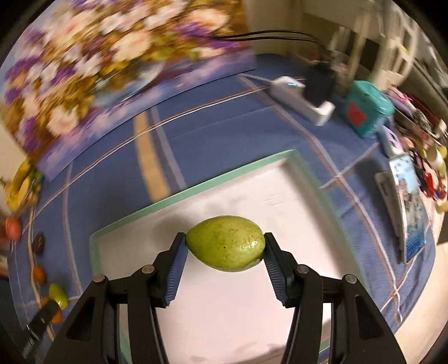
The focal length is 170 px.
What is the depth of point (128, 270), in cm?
17.6
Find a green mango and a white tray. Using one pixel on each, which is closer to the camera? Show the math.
Green mango: at (226, 243), depth ≈ 9.5 cm
White tray: at (221, 317), depth ≈ 14.7 cm
Comparison: 9.5 < 14.7
Closer: green mango
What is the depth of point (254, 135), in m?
0.235
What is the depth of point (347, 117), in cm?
23.0
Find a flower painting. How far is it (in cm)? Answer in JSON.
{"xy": [112, 69], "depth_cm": 20.1}
